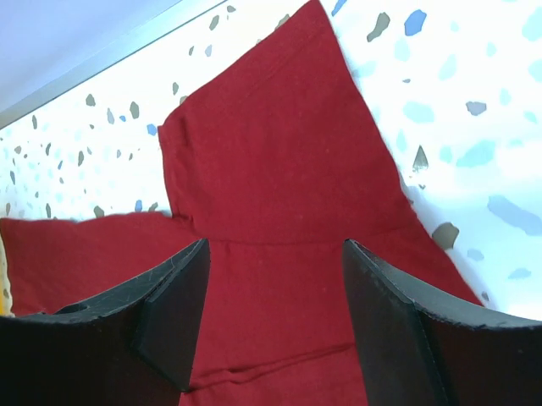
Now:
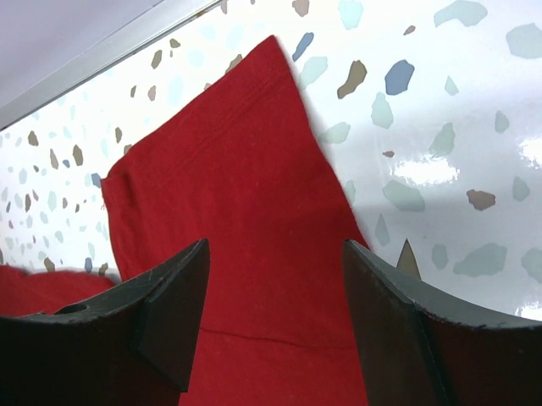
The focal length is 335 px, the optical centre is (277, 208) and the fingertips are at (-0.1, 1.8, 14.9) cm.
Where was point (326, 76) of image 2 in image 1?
[358, 25]
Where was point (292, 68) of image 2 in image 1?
[331, 21]
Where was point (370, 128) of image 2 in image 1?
[392, 62]
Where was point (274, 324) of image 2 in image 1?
[312, 228]
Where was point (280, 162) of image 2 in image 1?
[320, 94]
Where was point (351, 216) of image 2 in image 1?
[377, 132]
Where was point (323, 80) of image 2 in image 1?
[356, 29]
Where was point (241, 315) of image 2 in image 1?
[282, 226]
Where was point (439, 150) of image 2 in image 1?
[444, 74]
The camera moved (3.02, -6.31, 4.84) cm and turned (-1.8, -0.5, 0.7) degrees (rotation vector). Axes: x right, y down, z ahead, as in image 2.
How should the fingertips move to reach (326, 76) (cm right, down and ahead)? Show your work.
Same point in image 1: (358, 25)
Lens distortion: small
With the camera's turn undone = (358, 25) rotated by (1.8, 0.5, -0.7) degrees = (360, 10)
Disparity in y = 10 - 76 = -66 px
Pixels from centre = 10 - 208 = -198 px
Depth = (focal length · move down - pixels from centre · move ahead) / disparity = (335 · (-6.31) - (-198) · 4.84) / (-66) = (-2113.85 - (-958.32)) / (-66) = -1155.53 / (-66) = 17.5 cm
Right of the camera = (x - centre x) · depth / focal length = (326 - 277) · 17.5 / 335 = 2.6 cm
Down from the camera = (y - centre y) · depth / focal length = (76 - 208) · 17.5 / 335 = -6.9 cm
Offset = (right, down, depth) - fingertips = (2.6, -6.9, 17.5) - (-0.1, 1.8, 14.9) = (2.7, -8.7, 2.6) cm
Would closing now pinch that exact spot? no
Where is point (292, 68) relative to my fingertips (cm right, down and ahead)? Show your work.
Same point in image 1: (331, 21)
Lens distortion: small
With the camera's turn undone = (331, 21) rotated by (1.8, 0.5, -0.7) degrees = (333, 6)
Disparity in y = 6 - 68 = -62 px
Pixels from centre = 6 - 208 = -202 px
Depth = (focal length · move down - pixels from centre · move ahead) / disparity = (335 · (-6.31) - (-202) · 4.84) / (-62) = (-2113.85 - (-977.68)) / (-62) = -1136.17 / (-62) = 18.3 cm
Right of the camera = (x - centre x) · depth / focal length = (292 - 277) · 18.3 / 335 = 0.8 cm
Down from the camera = (y - centre y) · depth / focal length = (68 - 208) · 18.3 / 335 = -7.6 cm
Offset = (right, down, depth) - fingertips = (0.8, -7.6, 18.3) - (-0.1, 1.8, 14.9) = (0.9, -9.4, 3.4) cm
Would closing now pinch that exact spot? no
